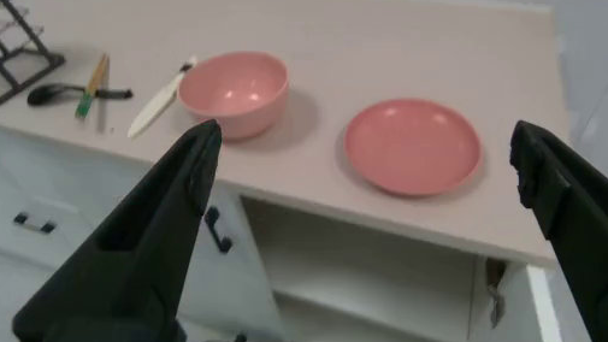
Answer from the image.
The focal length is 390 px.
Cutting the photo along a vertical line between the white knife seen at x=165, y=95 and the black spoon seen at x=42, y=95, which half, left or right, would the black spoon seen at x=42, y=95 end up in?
left
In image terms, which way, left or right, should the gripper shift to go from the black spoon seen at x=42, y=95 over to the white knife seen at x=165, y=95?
right
